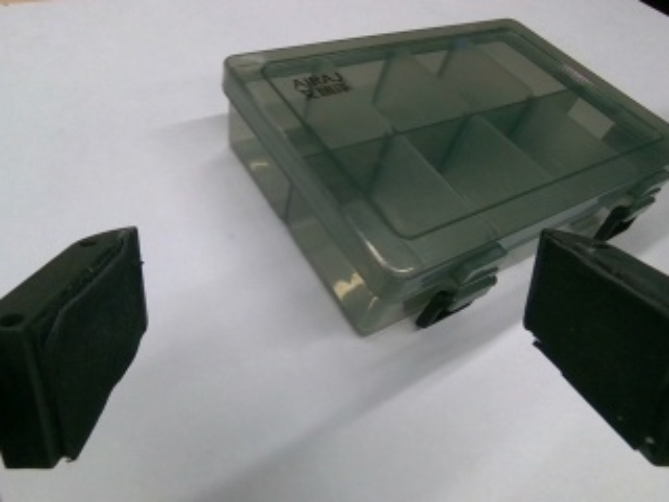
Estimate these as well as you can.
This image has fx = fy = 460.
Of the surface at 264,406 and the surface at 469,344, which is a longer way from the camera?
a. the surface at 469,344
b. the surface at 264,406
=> a
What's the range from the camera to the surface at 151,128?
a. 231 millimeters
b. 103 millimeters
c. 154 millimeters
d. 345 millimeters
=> a
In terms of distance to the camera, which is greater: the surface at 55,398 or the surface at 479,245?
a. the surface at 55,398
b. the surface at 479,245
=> b
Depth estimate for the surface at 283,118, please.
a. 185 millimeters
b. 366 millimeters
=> a
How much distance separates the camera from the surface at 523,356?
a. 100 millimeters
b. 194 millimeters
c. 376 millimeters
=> b
